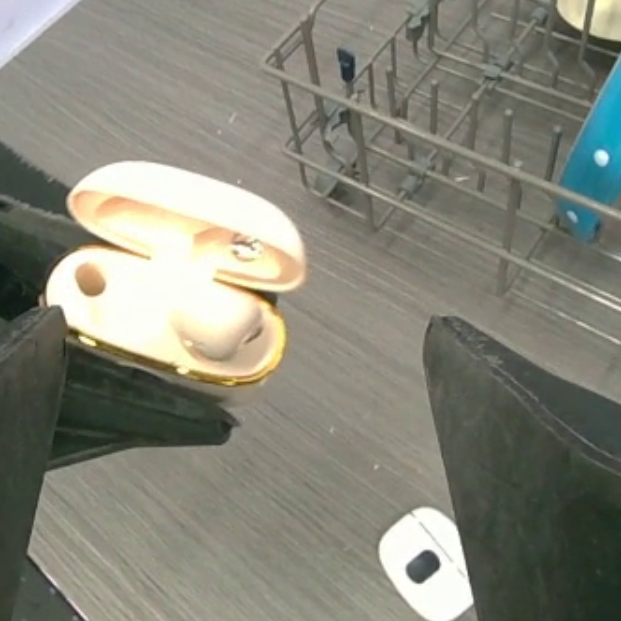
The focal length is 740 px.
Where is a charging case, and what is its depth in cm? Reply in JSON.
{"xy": [163, 296], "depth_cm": 15.4}
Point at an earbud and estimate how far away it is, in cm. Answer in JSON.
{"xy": [217, 318], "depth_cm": 14.7}
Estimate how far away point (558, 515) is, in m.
0.086
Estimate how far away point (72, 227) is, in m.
0.172
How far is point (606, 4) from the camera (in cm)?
48.6
